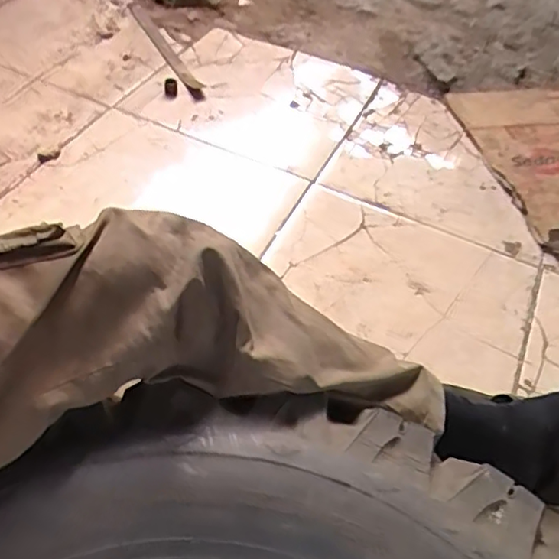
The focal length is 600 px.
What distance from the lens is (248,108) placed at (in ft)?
3.58

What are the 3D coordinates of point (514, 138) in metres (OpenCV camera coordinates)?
(0.410, -0.245, 1.040)

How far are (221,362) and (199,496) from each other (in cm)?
10.6

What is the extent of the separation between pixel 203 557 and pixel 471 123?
900 millimetres

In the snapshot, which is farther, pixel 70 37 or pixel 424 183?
pixel 70 37

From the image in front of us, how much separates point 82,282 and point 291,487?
22.2cm

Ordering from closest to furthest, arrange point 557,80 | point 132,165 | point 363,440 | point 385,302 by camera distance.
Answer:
point 363,440 → point 385,302 → point 132,165 → point 557,80

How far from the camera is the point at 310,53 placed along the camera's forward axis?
119.2 centimetres

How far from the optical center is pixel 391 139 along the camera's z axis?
1065 millimetres

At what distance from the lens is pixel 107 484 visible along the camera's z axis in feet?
1.47

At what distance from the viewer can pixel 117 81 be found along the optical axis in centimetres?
108.2

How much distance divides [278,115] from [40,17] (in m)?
0.50

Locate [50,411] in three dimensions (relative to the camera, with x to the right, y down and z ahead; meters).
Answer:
(-0.165, 0.095, 0.437)

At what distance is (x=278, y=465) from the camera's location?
1.513 ft

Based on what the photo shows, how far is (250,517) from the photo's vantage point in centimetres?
44.5

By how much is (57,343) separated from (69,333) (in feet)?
0.04

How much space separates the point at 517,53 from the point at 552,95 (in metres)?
0.18

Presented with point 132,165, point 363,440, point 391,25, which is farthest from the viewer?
point 391,25

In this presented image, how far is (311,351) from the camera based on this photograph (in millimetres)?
527

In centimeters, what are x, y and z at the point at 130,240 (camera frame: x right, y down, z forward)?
(-11.6, -3.0, 47.4)

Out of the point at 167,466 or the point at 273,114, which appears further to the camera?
the point at 273,114

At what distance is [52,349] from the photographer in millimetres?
447

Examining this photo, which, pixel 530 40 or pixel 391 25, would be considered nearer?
pixel 530 40
